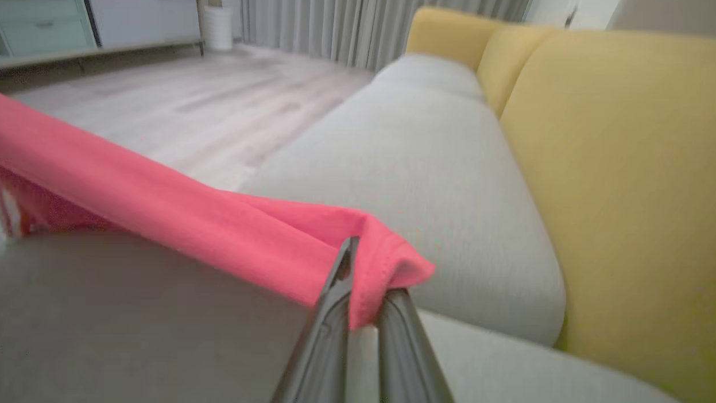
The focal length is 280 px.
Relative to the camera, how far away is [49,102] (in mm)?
1396

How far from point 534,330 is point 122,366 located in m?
0.458

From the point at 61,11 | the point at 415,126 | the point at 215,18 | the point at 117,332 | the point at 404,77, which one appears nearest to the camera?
the point at 117,332

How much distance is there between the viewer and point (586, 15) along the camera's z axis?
136.9cm

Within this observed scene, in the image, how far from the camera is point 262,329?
230 mm

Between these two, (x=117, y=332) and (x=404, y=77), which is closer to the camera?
(x=117, y=332)

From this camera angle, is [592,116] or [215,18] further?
[215,18]

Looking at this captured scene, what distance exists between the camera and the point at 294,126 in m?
1.589

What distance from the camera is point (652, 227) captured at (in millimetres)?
326

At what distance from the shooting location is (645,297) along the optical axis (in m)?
0.311

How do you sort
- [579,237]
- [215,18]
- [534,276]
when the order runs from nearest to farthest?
[534,276] → [579,237] → [215,18]

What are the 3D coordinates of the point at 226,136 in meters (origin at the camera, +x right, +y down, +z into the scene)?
(-0.624, -0.308, 1.367)

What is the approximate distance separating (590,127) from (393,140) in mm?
379

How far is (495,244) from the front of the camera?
1.364 ft

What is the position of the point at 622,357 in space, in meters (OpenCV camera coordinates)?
(0.339, 0.200, 0.329)

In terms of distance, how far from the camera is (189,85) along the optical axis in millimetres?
1880

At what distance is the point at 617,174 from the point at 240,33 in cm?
398.5

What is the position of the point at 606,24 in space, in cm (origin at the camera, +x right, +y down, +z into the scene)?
(103.1, -73.6, 115.4)

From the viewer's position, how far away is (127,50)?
7.730ft

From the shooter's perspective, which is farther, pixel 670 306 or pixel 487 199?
pixel 487 199

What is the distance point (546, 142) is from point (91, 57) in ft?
9.774

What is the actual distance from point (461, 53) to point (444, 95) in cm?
137.0

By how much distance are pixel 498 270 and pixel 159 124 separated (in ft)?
5.131
